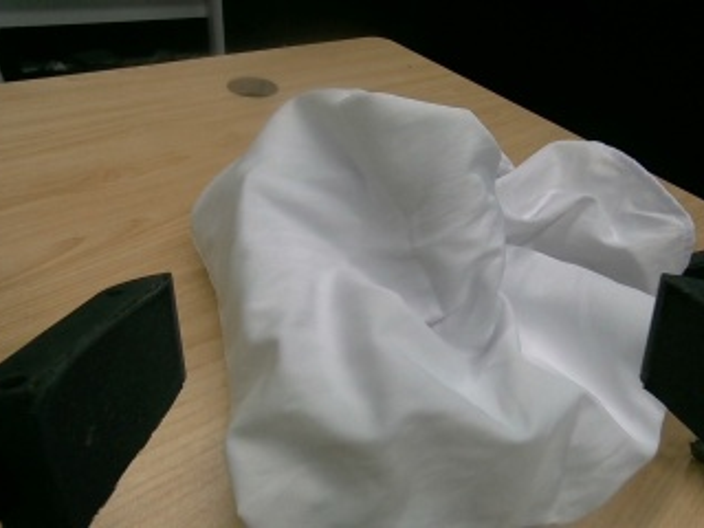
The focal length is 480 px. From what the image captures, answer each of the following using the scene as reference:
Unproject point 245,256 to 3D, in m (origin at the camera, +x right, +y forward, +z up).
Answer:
(-0.044, 0.200, 0.003)

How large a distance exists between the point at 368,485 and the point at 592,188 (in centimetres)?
19.2

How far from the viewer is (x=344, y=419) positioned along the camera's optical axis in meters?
0.159

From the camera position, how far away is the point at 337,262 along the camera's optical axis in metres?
0.209

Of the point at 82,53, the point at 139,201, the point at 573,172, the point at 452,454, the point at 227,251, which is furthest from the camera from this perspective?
the point at 82,53

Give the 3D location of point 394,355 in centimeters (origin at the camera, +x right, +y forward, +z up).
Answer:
(1.5, 16.7, -3.2)

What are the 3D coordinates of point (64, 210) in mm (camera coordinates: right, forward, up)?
(-180, 300, 34)

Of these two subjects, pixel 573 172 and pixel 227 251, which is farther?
pixel 573 172

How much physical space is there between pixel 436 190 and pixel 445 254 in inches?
0.97

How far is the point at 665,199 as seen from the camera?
0.234m

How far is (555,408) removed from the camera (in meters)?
0.170

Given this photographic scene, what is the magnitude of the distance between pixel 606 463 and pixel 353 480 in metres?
0.097

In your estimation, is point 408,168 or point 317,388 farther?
point 408,168

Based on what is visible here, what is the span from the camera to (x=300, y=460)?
16.4cm

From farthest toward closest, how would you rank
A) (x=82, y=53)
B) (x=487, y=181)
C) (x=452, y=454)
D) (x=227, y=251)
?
(x=82, y=53) > (x=227, y=251) > (x=487, y=181) > (x=452, y=454)

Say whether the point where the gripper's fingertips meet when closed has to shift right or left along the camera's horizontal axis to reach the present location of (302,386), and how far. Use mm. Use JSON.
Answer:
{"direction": "left", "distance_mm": 30}

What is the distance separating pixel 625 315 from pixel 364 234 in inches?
4.58

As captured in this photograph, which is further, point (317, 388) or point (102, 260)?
point (102, 260)

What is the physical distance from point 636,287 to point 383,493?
0.159 meters

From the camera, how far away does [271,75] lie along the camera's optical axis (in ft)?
1.629

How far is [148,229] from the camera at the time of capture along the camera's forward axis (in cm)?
29.7

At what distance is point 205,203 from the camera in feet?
0.848

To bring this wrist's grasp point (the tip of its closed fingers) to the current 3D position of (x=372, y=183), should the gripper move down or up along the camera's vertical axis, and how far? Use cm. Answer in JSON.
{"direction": "up", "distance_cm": 4.1}

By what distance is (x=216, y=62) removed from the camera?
501 mm

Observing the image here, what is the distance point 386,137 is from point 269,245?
0.066 m

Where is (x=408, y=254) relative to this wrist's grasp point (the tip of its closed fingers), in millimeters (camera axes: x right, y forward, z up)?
(10, 81, 11)

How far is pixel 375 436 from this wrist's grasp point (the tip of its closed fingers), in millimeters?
68
